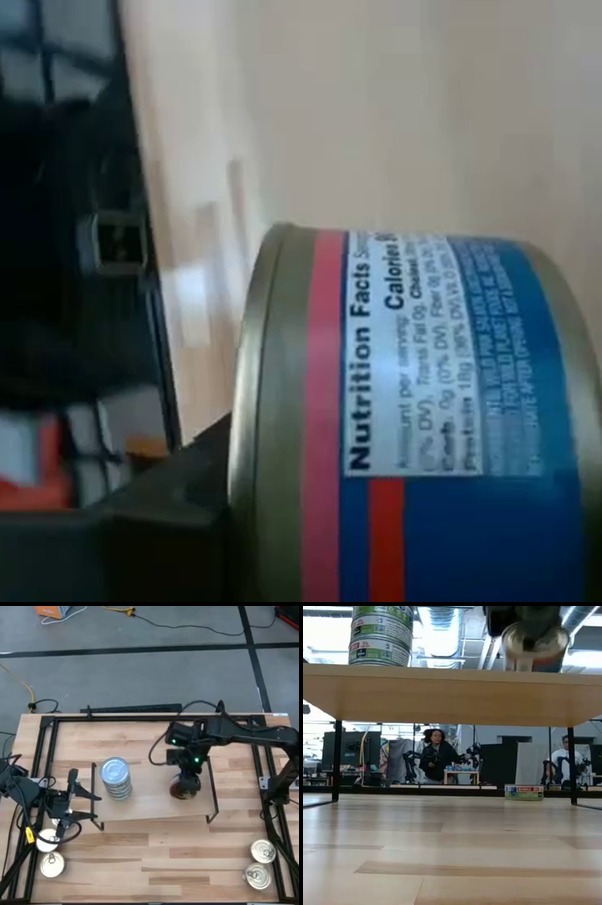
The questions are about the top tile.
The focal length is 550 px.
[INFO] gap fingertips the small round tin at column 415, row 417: 4.5 cm
